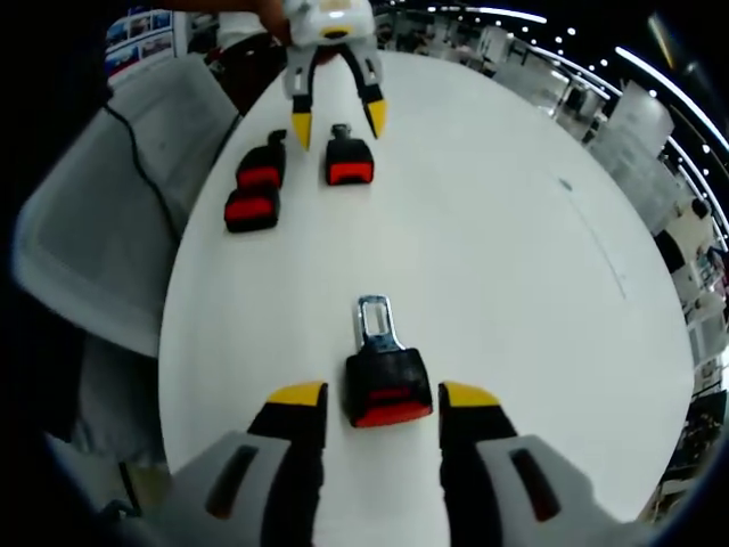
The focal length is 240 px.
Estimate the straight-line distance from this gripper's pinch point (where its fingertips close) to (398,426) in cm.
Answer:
4.1

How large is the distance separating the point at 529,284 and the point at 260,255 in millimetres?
256

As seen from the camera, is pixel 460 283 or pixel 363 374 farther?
pixel 460 283

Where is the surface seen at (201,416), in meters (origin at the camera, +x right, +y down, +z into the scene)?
(-0.126, 0.101, 0.122)

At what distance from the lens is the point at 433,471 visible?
123mm

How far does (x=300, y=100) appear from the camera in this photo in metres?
0.20

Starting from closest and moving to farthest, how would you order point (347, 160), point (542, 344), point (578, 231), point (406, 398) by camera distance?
point (406, 398) → point (542, 344) → point (347, 160) → point (578, 231)

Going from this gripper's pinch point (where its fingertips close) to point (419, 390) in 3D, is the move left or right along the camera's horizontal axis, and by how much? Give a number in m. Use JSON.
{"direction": "right", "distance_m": 0.022}

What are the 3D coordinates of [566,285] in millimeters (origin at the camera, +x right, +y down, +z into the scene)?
(225, 7, 213)

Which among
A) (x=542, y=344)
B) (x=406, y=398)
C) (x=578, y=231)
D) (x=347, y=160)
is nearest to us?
(x=406, y=398)

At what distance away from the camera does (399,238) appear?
0.21m

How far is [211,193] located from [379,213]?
20.2cm

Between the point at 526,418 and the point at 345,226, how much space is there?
233 mm

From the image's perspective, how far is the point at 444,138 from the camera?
330mm

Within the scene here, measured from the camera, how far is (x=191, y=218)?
20.6 cm

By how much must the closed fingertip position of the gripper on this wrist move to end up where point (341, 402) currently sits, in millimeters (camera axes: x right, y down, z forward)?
(-25, 20, 18)

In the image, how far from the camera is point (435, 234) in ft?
0.73

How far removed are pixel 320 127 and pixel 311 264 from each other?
25.5 centimetres

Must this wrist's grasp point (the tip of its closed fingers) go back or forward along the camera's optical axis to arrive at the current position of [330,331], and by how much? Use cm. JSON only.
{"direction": "forward", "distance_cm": 4.2}

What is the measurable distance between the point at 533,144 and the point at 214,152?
0.67m

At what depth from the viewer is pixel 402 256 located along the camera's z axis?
0.20 meters

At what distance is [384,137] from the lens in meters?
0.31

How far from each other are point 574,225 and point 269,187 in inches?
16.74

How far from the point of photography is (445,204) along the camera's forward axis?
245 millimetres

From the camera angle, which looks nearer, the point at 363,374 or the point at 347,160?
the point at 363,374

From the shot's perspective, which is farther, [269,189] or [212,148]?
[212,148]

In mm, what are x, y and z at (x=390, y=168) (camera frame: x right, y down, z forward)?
(21, -133, 267)
